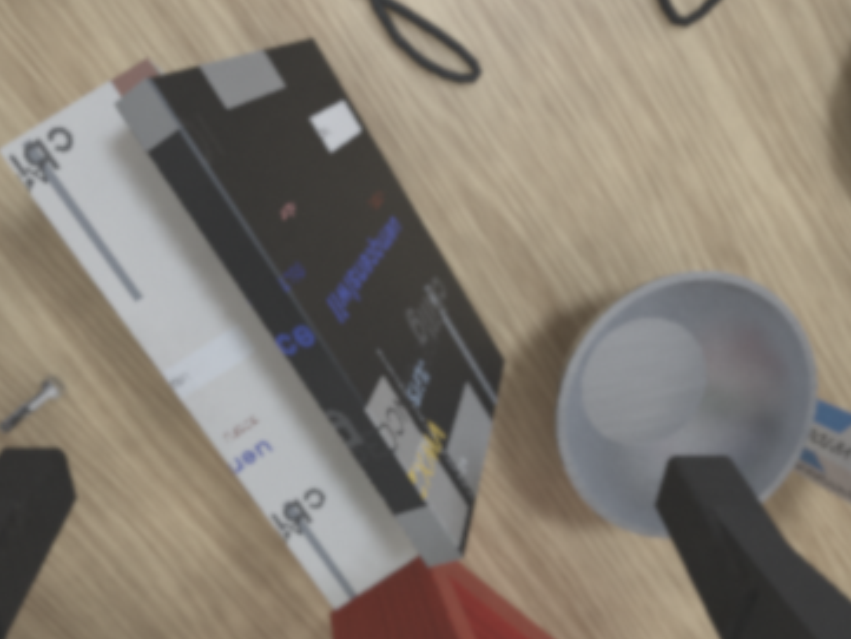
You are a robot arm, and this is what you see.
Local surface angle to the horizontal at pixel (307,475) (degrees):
0°
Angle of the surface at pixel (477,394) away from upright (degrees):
29°
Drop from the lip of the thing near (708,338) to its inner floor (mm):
25 millimetres
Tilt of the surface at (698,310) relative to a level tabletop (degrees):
48°
